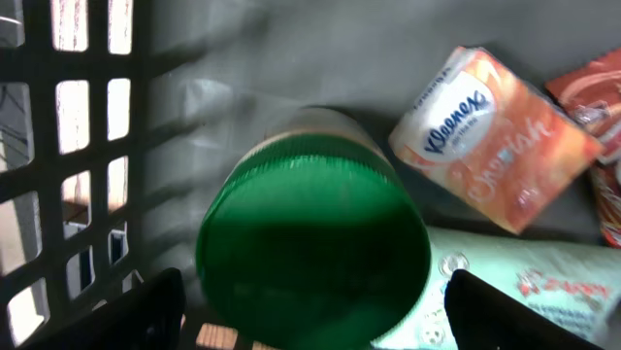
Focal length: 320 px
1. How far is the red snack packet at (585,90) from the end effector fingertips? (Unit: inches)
5.8
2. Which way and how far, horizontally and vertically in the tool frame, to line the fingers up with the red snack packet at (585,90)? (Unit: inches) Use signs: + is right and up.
[4.8, 1.8]
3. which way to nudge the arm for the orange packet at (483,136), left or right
right
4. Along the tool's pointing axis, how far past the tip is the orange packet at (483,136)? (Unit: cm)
5.2
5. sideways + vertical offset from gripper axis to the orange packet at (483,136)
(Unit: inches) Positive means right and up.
[2.8, 1.2]
